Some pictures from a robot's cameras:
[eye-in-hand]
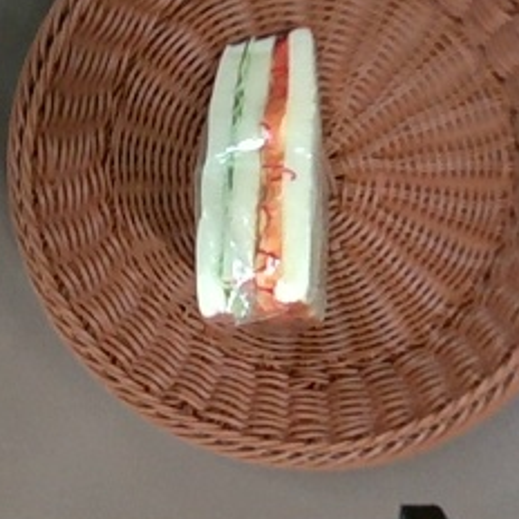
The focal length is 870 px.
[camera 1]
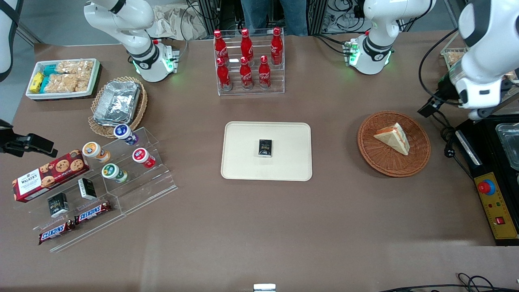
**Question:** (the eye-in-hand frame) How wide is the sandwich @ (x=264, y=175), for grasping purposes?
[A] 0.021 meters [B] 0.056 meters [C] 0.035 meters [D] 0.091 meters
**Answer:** [B] 0.056 meters

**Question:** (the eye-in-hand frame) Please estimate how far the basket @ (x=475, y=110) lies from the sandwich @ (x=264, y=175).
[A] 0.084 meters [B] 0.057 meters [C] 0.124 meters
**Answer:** [C] 0.124 meters

